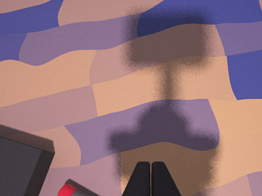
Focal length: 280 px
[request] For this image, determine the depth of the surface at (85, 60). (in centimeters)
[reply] 29.4
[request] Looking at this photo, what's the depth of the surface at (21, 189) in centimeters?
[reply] 23.8
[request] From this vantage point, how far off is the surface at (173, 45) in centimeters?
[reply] 28.1
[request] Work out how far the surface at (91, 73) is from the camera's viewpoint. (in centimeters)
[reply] 28.8
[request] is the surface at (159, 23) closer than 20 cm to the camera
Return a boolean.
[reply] false
